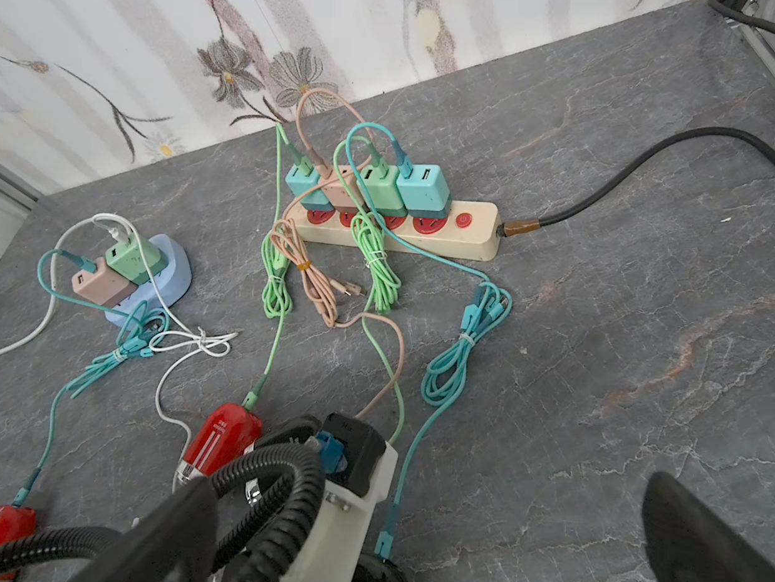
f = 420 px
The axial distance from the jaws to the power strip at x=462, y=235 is 31.0 cm.
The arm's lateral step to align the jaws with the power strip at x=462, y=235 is 3.4 cm to the right.
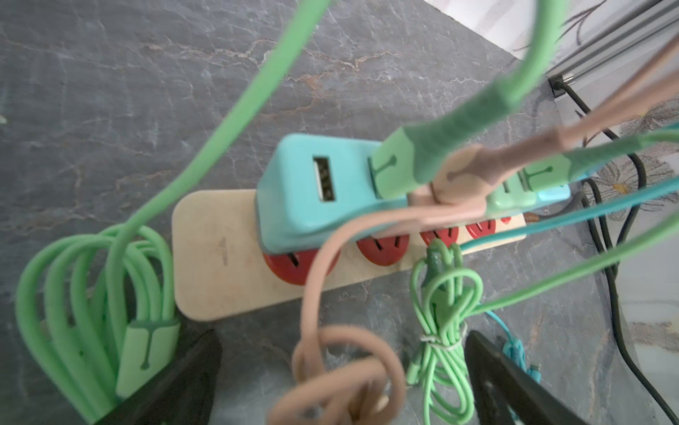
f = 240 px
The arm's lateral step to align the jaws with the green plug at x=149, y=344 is 6.4 cm to the left.
